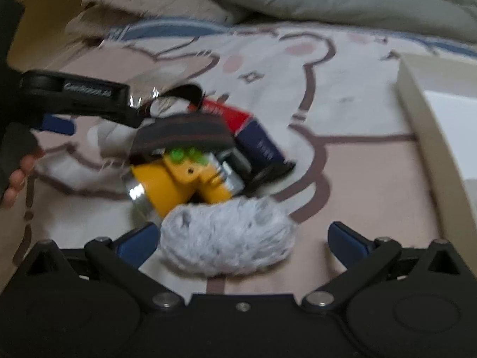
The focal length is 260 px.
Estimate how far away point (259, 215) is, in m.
0.15
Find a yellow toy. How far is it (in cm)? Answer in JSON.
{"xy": [176, 182], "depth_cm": 17.0}
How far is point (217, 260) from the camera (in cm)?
14.5
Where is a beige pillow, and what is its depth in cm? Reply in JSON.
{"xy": [155, 2], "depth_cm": 52.2}
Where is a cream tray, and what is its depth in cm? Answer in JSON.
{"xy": [430, 140], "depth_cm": 18.3}
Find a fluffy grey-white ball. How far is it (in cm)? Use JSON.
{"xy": [227, 237], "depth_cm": 14.5}
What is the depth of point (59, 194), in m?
0.23
